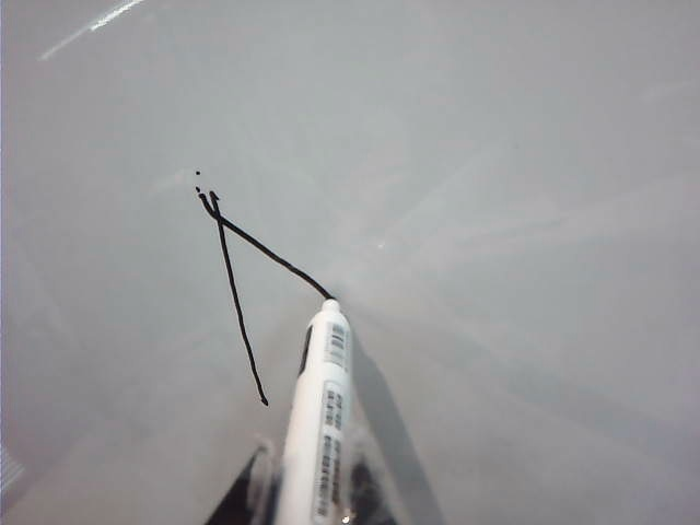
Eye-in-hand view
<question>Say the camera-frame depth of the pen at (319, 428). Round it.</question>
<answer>0.11 meters.</answer>
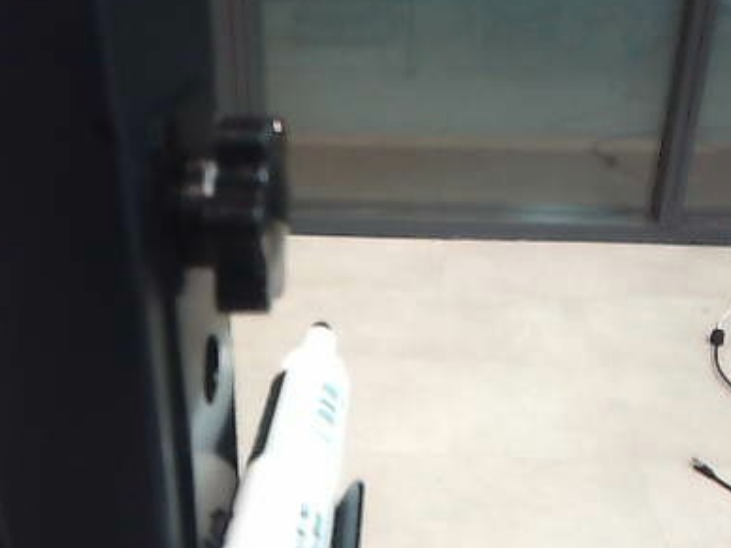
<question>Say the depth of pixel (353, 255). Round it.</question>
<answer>2.11 meters.</answer>
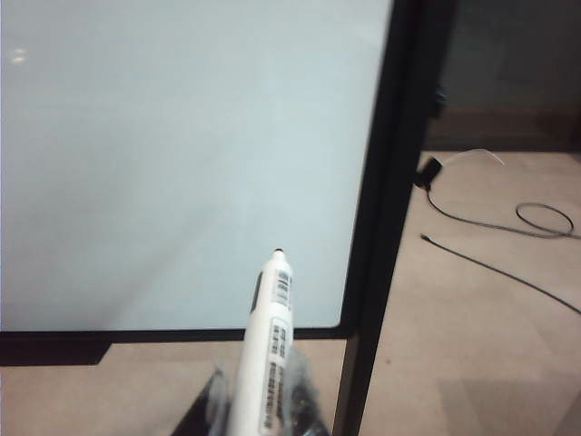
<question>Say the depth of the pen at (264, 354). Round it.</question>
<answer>0.11 meters.</answer>
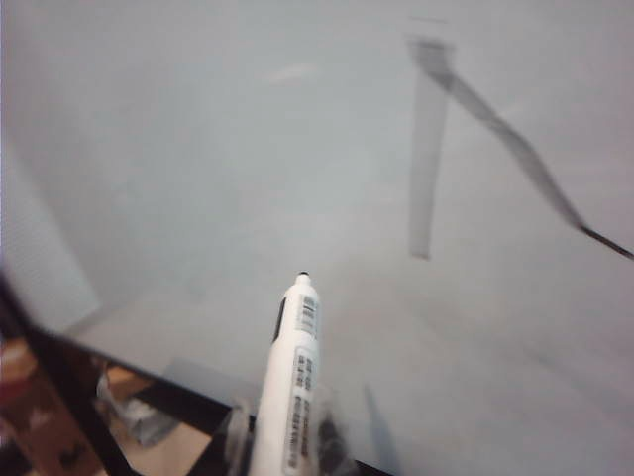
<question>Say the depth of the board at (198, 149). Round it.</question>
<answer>0.31 meters.</answer>
